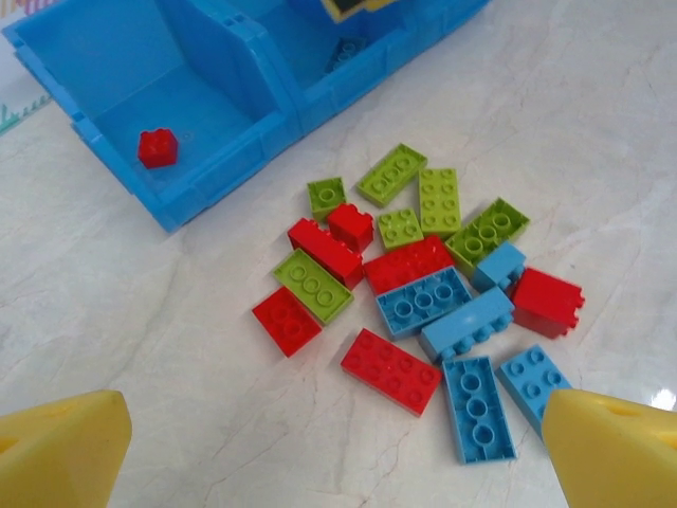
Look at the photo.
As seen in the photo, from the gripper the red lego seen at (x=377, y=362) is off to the right.
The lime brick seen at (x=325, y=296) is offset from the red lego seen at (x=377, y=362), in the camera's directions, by 3.7 centimeters left, 4.2 centimeters up and 3.9 centimeters forward.
